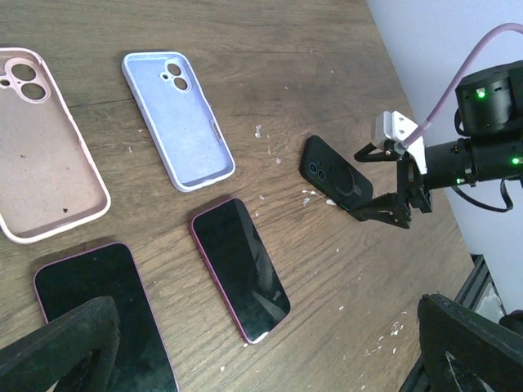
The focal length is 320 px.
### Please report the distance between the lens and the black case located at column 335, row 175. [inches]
Approx. 18.9 inches

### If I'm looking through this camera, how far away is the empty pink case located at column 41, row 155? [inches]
Approx. 10.1 inches

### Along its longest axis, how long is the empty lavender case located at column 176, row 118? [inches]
Approx. 6.1 inches

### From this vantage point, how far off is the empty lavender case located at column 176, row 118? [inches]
Approx. 13.5 inches

